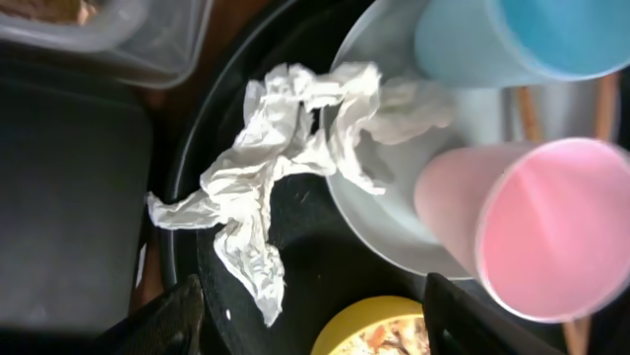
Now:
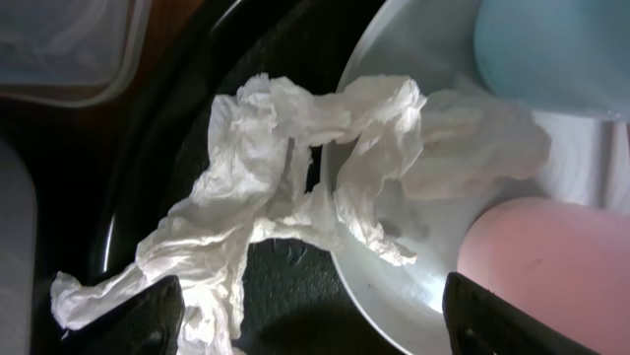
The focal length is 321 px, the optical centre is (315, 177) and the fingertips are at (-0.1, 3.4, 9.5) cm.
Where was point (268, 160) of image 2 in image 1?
[284, 121]
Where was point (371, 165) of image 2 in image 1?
[350, 118]
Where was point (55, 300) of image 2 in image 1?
[150, 207]
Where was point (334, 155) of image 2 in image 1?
[327, 115]
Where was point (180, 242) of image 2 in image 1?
[230, 170]
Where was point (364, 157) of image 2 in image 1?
[346, 113]
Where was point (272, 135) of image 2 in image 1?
[287, 105]
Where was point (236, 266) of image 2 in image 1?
[266, 189]
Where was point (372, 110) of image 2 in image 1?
[350, 82]
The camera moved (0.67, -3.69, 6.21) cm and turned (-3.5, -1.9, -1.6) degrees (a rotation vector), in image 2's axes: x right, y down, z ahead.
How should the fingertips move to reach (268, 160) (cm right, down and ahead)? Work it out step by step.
Same point in image 1: (284, 121)
Lens distortion: small
Without the rotation = (284, 121) rotated by (3.5, 1.9, 1.6) degrees = (296, 100)
Disparity in y = 100 - 160 = -60 px
Pixels from centre = 100 - 177 = -77 px
Depth = (focal length × move down - pixels from centre × move ahead) / disparity = (321 × (-3.69) - (-77) × 6.21) / (-60) = (-1184.49 - (-478.17)) / (-60) = -706.32 / (-60) = 11.8 cm
Right of the camera = (x - centre x) × depth / focal length = (268 - 315) × 11.8 / 321 = -1.7 cm
Down from the camera = (y - centre y) × depth / focal length = (160 - 177) × 11.8 / 321 = -0.6 cm
From the fingertips = (right, down, depth) - fingertips = (-1.7, -0.6, 11.8) - (-0.1, 3.4, 9.5) = (-1.6, -4.0, 2.3) cm
Is that point where the fingertips would close? no
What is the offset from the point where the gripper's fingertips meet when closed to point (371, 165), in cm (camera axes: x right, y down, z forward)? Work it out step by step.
Same point in image 1: (350, 118)
Lens distortion: small
Without the rotation = (350, 118) rotated by (3.5, 1.9, 1.6) degrees = (363, 98)
Disparity in y = 98 - 165 = -67 px
Pixels from centre = 98 - 177 = -79 px
Depth = (focal length × move down - pixels from centre × move ahead) / disparity = (321 × (-3.69) - (-79) × 6.21) / (-67) = (-1184.49 - (-490.59)) / (-67) = -693.9 / (-67) = 10.4 cm
Right of the camera = (x - centre x) × depth / focal length = (371 - 315) × 10.4 / 321 = 1.8 cm
Down from the camera = (y - centre y) × depth / focal length = (165 - 177) × 10.4 / 321 = -0.4 cm
From the fingertips = (right, down, depth) - fingertips = (1.8, -0.4, 10.4) - (-0.1, 3.4, 9.5) = (1.9, -3.8, 0.9) cm
Is that point where the fingertips would close? no
